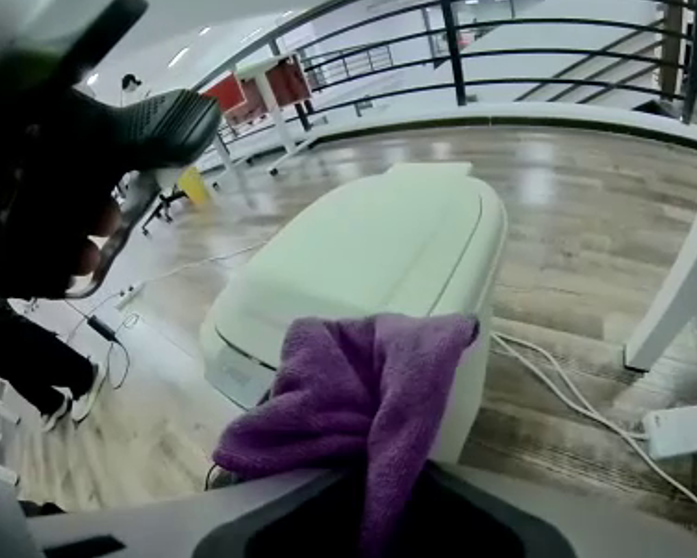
Question: Checking: how far is the surface at column 240, row 149 from my camera right now?
Answer: 3.213m

Question: Checking: how far is the surface at column 173, row 379 from my camera right now?
Answer: 0.842m

Question: Checking: how far is the surface at column 286, row 327 from my camera right now?
Answer: 0.175m

Question: Checking: how far is the surface at column 156, row 456 from my camera right now?
Answer: 0.629m

Question: Checking: how far is the surface at column 434, row 290 from my camera right now?
Answer: 0.160m

Question: Checking: how far is the surface at column 312, row 312 from my camera right now?
Answer: 0.176m

Question: Can you measure the surface at column 434, row 290 to the surface at column 173, row 379?
Answer: 0.992m

